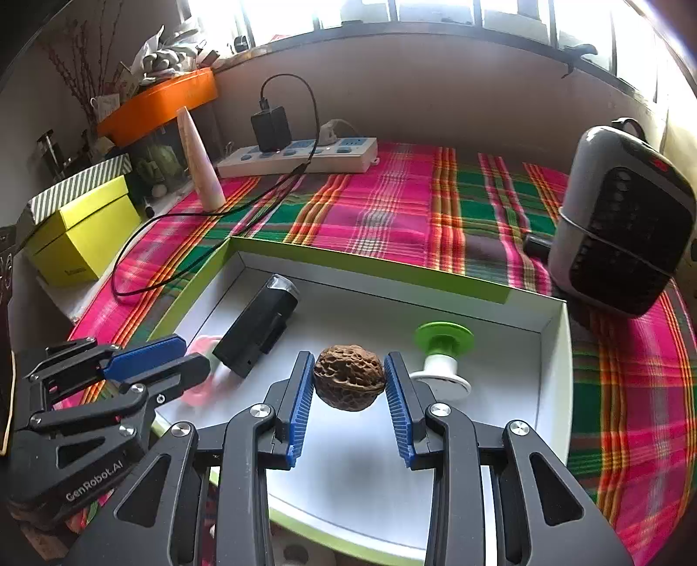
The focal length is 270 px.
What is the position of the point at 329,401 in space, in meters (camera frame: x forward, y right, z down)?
(0.109, -0.007, 0.047)

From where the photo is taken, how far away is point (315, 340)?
0.166 m

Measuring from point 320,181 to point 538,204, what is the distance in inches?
10.43

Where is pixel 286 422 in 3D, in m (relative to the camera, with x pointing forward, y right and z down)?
(0.073, -0.018, 0.039)

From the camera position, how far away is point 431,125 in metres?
0.372

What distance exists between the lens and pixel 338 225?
0.239 m

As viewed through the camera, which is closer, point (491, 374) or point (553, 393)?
point (553, 393)

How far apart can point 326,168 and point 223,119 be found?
13.65 inches

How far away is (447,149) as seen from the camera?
1.143ft

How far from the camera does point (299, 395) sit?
0.290ft

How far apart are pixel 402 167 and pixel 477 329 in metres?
0.245

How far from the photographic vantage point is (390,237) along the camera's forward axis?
220mm

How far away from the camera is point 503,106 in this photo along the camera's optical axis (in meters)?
0.300

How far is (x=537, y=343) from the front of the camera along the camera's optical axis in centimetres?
13.8

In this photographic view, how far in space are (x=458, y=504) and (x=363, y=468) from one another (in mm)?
85

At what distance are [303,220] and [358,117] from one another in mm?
290

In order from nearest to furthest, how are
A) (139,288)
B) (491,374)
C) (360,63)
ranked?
(491,374), (139,288), (360,63)

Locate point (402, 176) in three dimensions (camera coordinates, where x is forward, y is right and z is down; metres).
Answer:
(0.296, 0.068, -0.139)

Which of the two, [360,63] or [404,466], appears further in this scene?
[360,63]

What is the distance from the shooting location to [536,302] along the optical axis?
0.127 meters

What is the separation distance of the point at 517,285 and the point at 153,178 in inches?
23.43

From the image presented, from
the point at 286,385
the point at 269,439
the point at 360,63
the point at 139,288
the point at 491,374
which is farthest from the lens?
the point at 360,63

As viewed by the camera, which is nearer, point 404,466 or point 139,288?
point 404,466
